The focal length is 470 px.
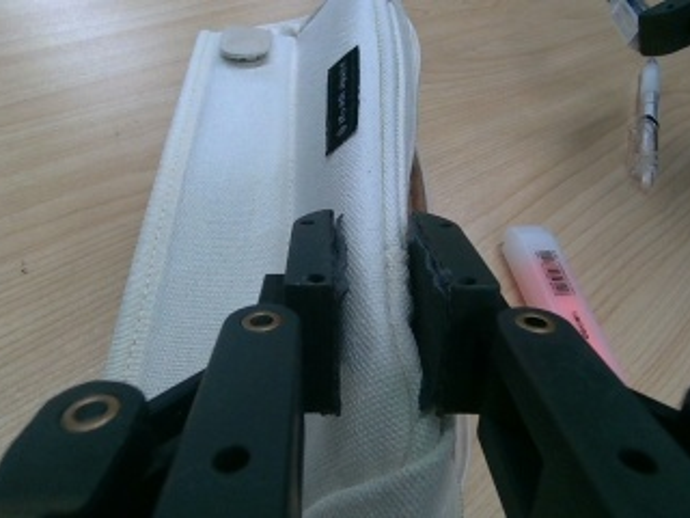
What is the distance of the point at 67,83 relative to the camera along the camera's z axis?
0.23 metres

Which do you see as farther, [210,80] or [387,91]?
[210,80]

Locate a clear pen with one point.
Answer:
(647, 130)

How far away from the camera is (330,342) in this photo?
86 millimetres

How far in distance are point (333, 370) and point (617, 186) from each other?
0.819ft

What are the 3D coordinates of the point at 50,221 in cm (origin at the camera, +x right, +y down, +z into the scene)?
(-12.1, -1.5, 19.0)

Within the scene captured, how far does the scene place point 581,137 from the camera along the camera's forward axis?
0.949 ft

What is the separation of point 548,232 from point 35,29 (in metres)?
0.29

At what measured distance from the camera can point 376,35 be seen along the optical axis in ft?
0.56

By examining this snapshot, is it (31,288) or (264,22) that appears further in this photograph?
(264,22)

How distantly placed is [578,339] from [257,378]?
0.05m

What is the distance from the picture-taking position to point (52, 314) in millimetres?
170

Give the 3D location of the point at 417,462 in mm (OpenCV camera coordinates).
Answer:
(14, 41, 93)

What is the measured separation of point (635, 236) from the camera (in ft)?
0.82

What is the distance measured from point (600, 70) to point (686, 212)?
0.13 meters

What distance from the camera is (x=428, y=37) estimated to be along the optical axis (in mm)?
319

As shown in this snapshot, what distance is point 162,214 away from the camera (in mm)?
193

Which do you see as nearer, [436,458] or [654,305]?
[436,458]
